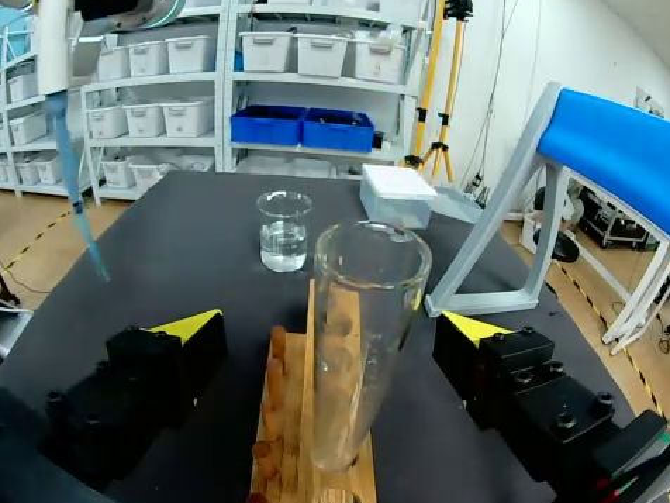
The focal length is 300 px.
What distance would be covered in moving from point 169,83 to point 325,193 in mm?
2058

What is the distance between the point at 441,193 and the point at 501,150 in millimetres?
2252

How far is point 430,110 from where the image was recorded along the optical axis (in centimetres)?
203.7

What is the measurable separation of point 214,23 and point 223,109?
0.78 meters

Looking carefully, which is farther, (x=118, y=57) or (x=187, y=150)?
(x=187, y=150)

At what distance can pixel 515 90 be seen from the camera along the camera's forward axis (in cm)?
194.6

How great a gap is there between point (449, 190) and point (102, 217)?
227.1 cm

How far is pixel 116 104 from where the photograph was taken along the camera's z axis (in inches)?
69.73

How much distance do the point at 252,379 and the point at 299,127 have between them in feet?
5.23

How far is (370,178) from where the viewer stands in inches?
19.24

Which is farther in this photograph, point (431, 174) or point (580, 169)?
point (431, 174)

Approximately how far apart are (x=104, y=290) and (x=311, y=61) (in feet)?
4.99

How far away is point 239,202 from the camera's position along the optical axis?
50.8 cm

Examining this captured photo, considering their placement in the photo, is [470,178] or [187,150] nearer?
[187,150]

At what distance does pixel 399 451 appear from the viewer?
19.3 centimetres

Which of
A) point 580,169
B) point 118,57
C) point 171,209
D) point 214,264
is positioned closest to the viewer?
point 580,169

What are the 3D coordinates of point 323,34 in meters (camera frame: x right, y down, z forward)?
(-0.082, -1.476, 1.645)

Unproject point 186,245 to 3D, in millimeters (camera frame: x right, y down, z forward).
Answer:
(-208, -3, 381)

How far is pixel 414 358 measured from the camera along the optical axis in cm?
27.5

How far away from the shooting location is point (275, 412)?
0.647ft

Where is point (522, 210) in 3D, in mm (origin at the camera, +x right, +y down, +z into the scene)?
(1843, -341, 2475)

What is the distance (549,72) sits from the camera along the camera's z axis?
182.3cm

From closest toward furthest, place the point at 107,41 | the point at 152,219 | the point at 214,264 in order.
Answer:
the point at 214,264 < the point at 152,219 < the point at 107,41
